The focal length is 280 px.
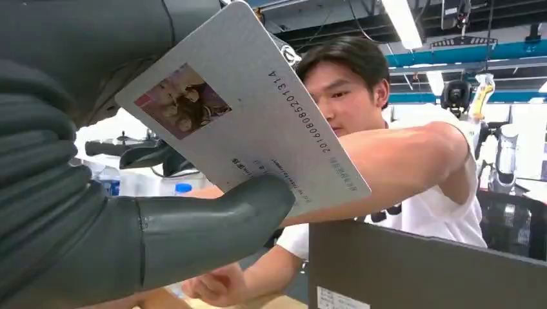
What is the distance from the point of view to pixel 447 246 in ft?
0.807

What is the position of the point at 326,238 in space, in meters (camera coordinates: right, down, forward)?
(0.054, 0.092, 0.323)

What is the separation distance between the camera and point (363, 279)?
0.986ft

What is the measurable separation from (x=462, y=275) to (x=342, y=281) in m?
0.123

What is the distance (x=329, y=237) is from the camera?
0.322 metres

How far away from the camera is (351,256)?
0.307 meters

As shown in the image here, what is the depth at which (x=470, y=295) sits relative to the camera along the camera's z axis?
0.786ft

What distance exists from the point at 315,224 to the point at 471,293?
0.522 ft

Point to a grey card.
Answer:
(245,110)

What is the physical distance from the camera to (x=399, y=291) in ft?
0.911

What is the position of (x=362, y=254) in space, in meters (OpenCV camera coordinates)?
(0.088, 0.103, 0.299)

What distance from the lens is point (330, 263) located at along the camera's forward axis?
324 mm

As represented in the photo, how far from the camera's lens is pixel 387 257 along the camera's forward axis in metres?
0.282

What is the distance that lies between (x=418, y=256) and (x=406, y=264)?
0.015 metres

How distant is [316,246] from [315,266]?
0.081 feet
